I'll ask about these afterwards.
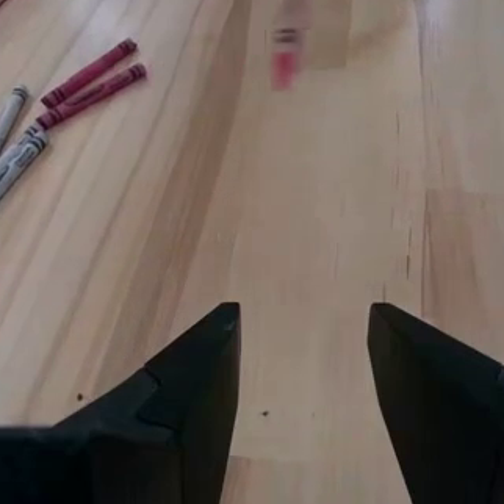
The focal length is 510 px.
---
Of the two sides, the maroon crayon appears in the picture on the left.
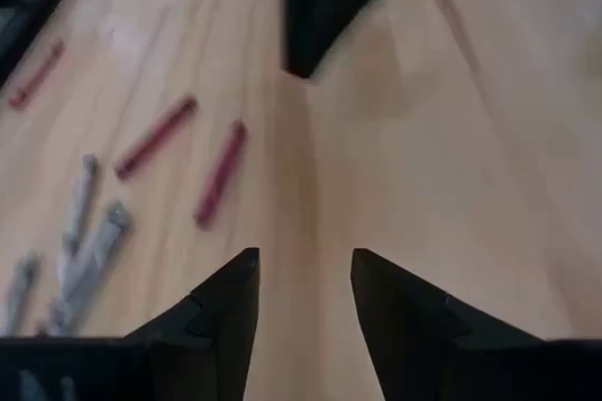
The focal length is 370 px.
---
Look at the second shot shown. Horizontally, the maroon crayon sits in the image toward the left.
